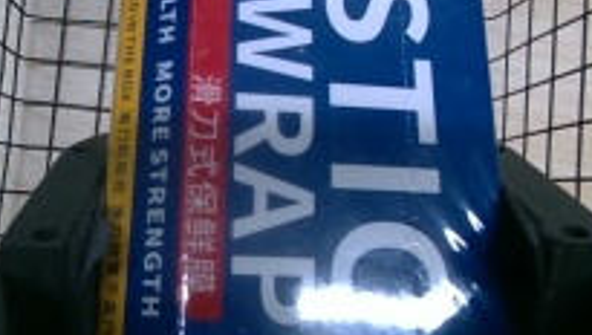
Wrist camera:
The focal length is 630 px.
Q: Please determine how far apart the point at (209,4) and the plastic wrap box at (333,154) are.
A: 26 mm
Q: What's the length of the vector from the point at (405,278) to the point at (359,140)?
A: 18 mm
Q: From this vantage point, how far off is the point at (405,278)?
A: 79 mm
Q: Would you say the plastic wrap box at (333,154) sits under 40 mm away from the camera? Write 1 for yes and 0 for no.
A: 0
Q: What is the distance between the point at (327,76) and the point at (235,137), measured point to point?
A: 15 mm
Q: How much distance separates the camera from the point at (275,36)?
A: 84 mm
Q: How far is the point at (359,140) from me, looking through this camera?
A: 83 mm
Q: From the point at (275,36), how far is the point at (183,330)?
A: 40 mm
